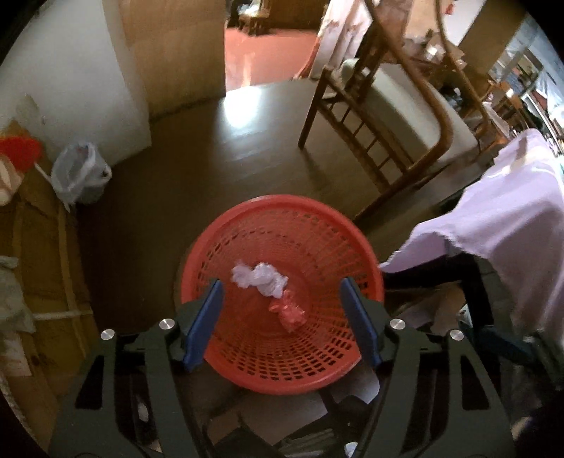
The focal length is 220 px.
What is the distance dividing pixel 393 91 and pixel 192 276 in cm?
69.1

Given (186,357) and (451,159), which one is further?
(451,159)

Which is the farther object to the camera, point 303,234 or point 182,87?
point 182,87

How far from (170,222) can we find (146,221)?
0.373ft

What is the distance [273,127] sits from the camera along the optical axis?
1.033 meters

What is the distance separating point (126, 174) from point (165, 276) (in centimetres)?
53.5

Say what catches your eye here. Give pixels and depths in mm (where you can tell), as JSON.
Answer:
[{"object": "white plastic wad", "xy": [259, 278]}, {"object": "desk", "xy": [510, 218]}, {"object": "red basket", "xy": [219, 246], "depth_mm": 230}]

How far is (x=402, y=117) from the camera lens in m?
0.469

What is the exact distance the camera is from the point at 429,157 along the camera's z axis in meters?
0.420

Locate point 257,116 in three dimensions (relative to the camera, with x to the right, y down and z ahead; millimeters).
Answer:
(-135, -593, 1060)

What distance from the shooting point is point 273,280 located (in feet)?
0.834

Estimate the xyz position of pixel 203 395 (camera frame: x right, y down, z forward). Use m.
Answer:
(-0.280, 0.603, 0.562)

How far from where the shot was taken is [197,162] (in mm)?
884

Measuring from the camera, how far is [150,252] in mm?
705

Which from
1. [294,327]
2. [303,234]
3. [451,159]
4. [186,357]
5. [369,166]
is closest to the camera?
[186,357]

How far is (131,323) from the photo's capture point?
59.7cm

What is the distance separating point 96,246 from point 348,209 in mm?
1106

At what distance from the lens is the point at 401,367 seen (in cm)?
4.9
